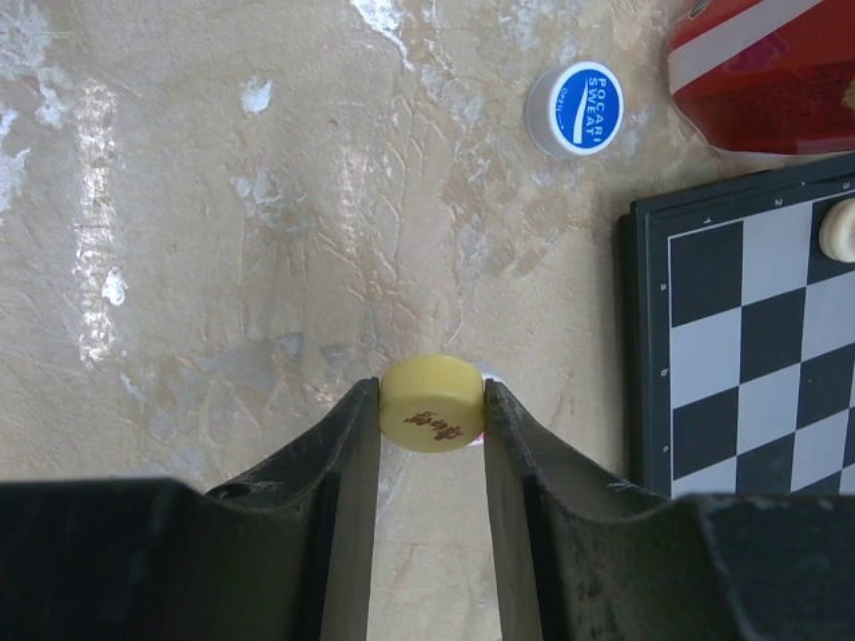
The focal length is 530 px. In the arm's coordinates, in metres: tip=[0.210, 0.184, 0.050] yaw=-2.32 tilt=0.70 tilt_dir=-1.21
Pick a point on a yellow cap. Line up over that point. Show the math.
Yellow cap: pixel (432, 394)
Spot straight below the gripper: (433, 391)
Error right in the picture ≈ -0.007 m
Error up in the picture ≈ 0.007 m
Picture right, in the arm's axes = (cos(yaw), sin(yaw)) = (cos(-2.32), sin(-2.32)) = (-0.681, -0.732)
Picture up, in the arm's axes = (-sin(yaw), cos(yaw)) = (0.732, -0.681)
Move = error right × picture right + error up × picture up = -0.007 × (-0.681, -0.732) + 0.007 × (0.732, -0.681) = (0.010, 0.000) m
Target = tip + move = (0.210, 0.184) + (0.010, 0.000) = (0.220, 0.184) m
Length of the move = √(0.010² + 0.000²) = 0.010 m
Lined up already (within 0.02 m)? 0.010 < 0.02, so yes
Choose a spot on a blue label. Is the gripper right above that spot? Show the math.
Blue label: pixel (589, 100)
Spot straight below the gripper: (433, 391)
Error right in the picture ≈ 0.064 m
Error up in the picture ≈ 0.084 m
Picture right, in the arm's axes = (cos(yaw), sin(yaw)) = (cos(-2.32), sin(-2.32)) = (-0.681, -0.732)
Picture up, in the arm's axes = (-sin(yaw), cos(yaw)) = (0.732, -0.681)
Move = error right × picture right + error up × picture up = 0.064 × (-0.681, -0.732) + 0.084 × (0.732, -0.681) = (0.018, -0.104) m
Target = tip + move = (0.210, 0.184) + (0.018, -0.104) = (0.228, 0.080) m
Length of the move = √(0.018² + (-0.104)²) = 0.106 m
Lined up (within 0.02 m)? 0.106 ≥ 0.02, so no
